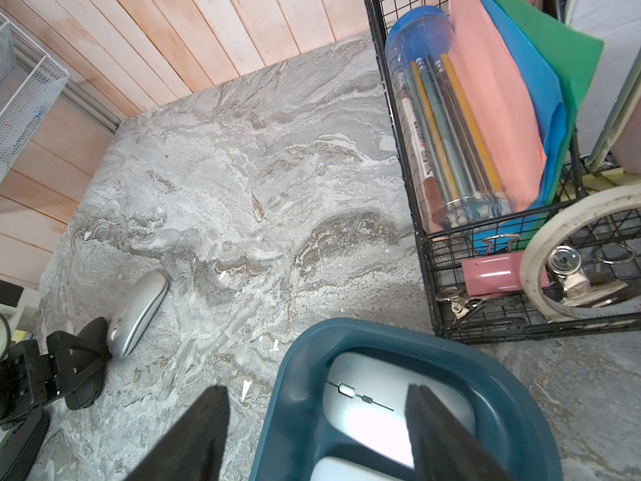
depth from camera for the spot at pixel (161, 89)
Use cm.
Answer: ~63.8 cm
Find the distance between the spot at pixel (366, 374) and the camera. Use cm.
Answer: ~22.6 cm
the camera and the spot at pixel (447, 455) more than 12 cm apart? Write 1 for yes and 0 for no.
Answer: 0
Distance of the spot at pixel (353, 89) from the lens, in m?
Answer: ~0.397 m
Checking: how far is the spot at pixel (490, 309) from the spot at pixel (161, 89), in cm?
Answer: ~73.2 cm
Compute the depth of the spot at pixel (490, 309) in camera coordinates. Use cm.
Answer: ~23.1 cm
